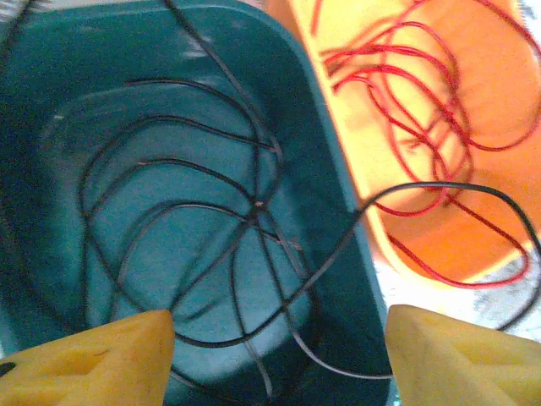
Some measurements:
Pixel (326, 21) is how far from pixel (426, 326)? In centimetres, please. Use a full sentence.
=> Between pixel (426, 326) and pixel (326, 21), the distance is 23.5 centimetres.
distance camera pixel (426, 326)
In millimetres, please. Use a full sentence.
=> The camera is separated from pixel (426, 326) by 76 millimetres.
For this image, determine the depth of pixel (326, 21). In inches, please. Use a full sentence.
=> The camera sees pixel (326, 21) at a depth of 9.6 inches.
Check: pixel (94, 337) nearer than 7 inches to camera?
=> Yes.
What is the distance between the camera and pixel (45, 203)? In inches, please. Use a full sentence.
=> Measured from the camera, pixel (45, 203) is 7.1 inches away.
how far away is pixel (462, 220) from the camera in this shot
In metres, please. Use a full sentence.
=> Pixel (462, 220) has a depth from the camera of 0.255 metres.
